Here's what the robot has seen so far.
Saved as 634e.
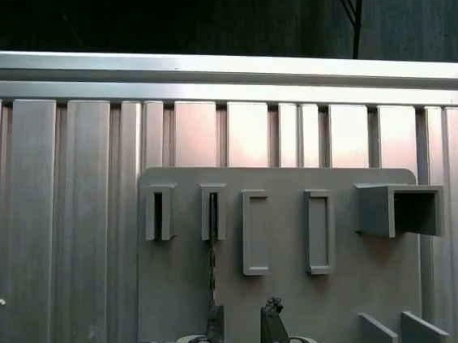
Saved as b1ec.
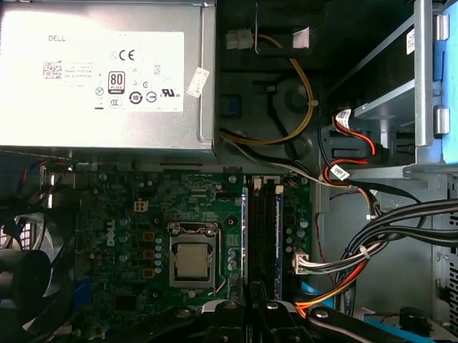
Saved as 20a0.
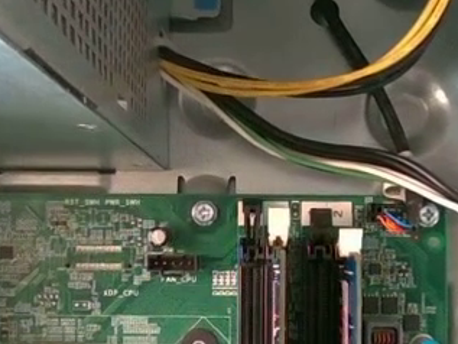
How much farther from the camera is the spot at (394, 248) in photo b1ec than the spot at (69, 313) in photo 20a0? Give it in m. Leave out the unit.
0.124
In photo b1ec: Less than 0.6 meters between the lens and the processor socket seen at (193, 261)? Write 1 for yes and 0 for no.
1
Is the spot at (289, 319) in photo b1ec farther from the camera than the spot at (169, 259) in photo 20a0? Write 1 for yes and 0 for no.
0
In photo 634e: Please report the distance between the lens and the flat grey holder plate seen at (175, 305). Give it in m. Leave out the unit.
0.224
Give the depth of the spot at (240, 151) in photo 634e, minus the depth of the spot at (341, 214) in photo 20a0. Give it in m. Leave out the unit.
0.062
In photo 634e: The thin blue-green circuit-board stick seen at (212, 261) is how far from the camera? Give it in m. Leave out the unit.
0.218
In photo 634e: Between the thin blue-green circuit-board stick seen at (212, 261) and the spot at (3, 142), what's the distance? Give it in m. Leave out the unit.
0.176
